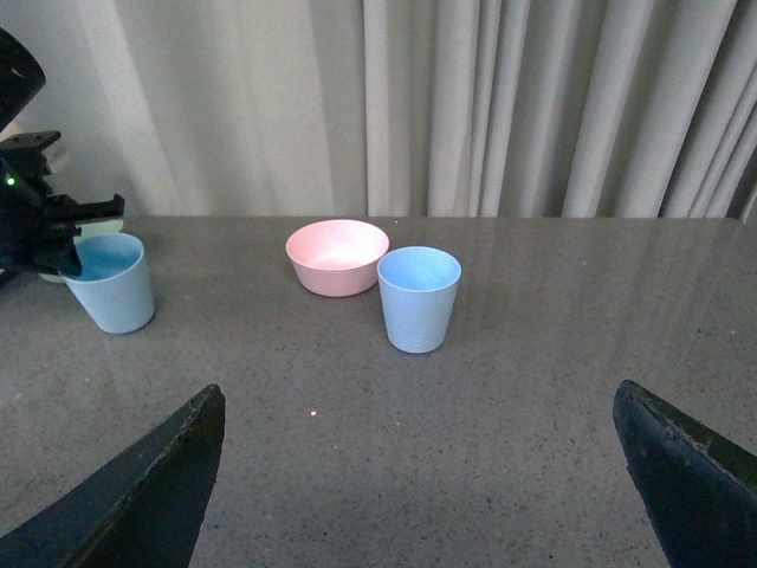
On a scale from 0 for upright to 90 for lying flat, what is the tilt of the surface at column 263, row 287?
90 deg

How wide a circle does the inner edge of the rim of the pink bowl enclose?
11cm

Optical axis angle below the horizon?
33 deg

